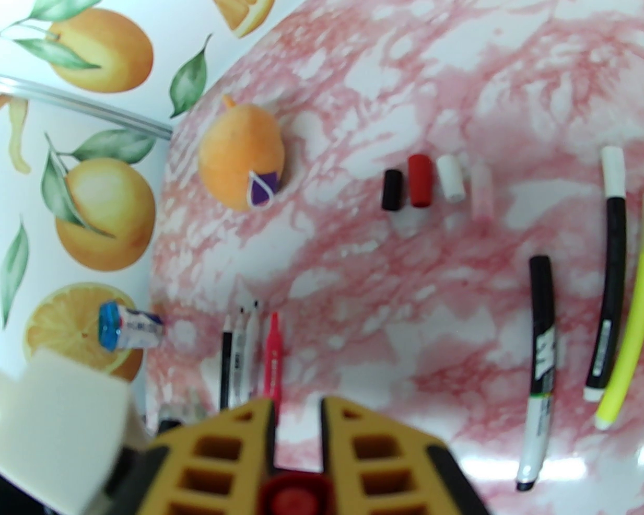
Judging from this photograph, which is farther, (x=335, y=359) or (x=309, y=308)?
(x=309, y=308)

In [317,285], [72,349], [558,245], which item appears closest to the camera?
[558,245]

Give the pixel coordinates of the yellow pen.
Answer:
(631, 326)

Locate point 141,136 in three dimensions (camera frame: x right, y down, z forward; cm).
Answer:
(-46.5, -31.2, 77.5)

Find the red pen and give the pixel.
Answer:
(294, 500)

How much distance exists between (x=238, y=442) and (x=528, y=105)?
0.253m

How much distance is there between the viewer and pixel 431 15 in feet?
0.851

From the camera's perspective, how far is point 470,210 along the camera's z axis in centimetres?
22.2

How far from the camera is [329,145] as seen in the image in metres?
0.335

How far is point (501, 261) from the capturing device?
20.0 centimetres

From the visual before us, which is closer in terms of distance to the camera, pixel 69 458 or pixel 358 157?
pixel 69 458

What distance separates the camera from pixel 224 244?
0.451 metres

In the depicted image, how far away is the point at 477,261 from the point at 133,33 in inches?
26.85

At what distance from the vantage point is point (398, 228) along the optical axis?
0.264 m

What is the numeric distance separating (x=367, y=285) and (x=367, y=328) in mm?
34

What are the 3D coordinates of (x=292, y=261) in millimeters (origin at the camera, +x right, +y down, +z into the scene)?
(-29, 4, 348)

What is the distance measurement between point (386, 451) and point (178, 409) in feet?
1.400

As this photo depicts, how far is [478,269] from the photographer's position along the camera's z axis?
8.35 inches

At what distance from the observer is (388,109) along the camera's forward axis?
11.29 inches
